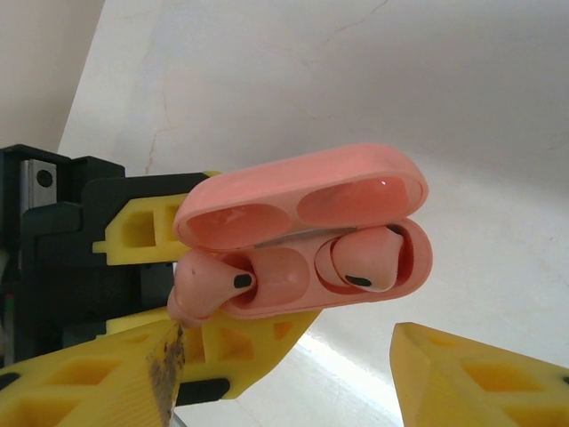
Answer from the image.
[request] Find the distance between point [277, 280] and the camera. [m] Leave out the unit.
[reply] 0.094
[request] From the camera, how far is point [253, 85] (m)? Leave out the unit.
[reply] 0.320
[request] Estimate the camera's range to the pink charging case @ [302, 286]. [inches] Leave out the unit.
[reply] 3.7
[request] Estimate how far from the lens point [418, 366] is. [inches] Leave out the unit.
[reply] 3.0
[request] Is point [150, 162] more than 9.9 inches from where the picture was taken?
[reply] yes
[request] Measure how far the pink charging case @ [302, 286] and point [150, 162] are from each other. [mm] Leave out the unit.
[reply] 335
